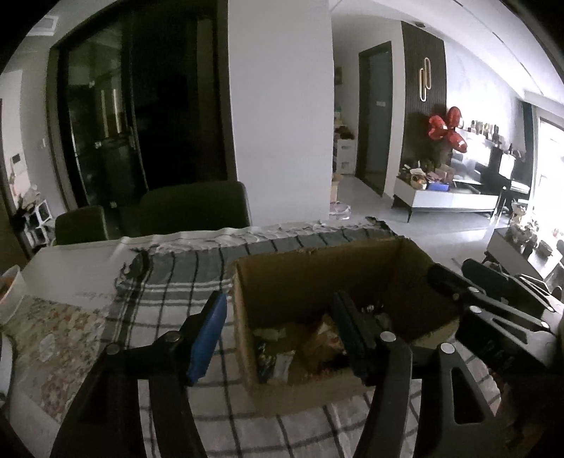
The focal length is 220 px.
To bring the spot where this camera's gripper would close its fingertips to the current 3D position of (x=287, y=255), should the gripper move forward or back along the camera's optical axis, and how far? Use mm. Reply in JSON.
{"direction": "forward", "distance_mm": 112}

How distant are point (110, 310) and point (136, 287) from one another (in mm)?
83

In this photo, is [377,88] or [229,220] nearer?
[229,220]

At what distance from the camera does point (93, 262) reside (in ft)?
1.53

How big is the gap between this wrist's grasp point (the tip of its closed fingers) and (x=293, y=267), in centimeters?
12.2

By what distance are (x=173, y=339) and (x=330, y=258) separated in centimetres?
20.9

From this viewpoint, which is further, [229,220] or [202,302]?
[229,220]

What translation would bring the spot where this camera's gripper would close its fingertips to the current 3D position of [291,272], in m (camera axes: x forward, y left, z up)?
(0.123, -0.014, -0.004)

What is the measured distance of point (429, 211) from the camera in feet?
6.46

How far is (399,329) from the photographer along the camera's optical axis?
275 millimetres

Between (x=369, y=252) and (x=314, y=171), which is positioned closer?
(x=369, y=252)

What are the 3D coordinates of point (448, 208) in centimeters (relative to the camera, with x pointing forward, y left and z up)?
(195.4, -197.8, 37.2)

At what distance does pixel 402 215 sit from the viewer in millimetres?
2161

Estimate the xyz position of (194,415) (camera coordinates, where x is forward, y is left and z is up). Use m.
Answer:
(0.197, 0.111, -0.230)

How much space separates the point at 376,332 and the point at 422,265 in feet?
0.69

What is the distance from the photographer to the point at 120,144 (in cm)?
111.0

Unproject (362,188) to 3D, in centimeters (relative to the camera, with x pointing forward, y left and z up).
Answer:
(282.7, -116.7, 72.1)

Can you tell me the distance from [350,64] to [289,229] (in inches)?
143.41

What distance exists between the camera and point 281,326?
312 mm

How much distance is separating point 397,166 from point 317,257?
8.051 feet

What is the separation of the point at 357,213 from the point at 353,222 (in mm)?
1752

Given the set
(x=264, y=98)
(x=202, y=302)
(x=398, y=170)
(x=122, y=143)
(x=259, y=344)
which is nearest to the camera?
(x=259, y=344)

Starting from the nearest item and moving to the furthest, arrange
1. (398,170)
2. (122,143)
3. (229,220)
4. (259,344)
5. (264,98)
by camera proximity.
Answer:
(259,344)
(229,220)
(264,98)
(122,143)
(398,170)

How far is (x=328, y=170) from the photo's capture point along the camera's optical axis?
1.30m

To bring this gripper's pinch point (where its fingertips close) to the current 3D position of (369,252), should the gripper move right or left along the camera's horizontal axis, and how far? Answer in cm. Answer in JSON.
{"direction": "right", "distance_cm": 11.6}

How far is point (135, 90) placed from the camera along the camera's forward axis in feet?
3.07

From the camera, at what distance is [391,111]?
203.7cm
